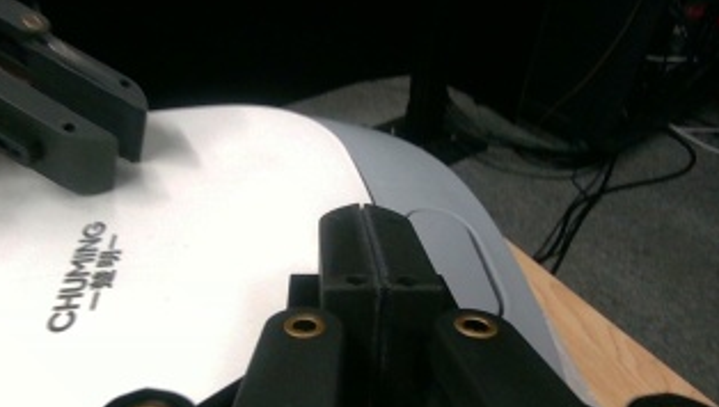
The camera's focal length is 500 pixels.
Query: So how far away from us is the point at (697, 259) in this picture? Answer in a sentence.
Result: The camera depth at the point at (697, 259) is 1.29 m.
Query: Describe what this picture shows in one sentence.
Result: Black gripper jaws are held over a white and grey appliance-like object with printed lettering, which rests on a wooden surface above a grey carpet with dark cables.
Query: how far away is the point at (578, 65) from the camera in this shot
Answer in a sentence.
Result: From where the picture was taken, the point at (578, 65) is about 1.38 m away.
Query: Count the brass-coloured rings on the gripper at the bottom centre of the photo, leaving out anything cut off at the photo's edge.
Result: There are two brass-coloured rings on it.
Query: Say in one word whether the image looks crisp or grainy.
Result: Grainy
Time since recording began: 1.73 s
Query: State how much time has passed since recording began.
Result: 1.73 seconds
Query: Is the separation between the point at (404, 195) and the camera under 0.066 m? Write 1 for yes and 0 for no.
Result: 0
Query: Which is closer: the point at (626, 65), the oval press panel near (449, 254)? Answer in a sentence.
Result: Comparing how far the point at (626, 65) and the oval press panel near (449, 254) are from the camera, the nearer is the oval press panel near (449, 254).
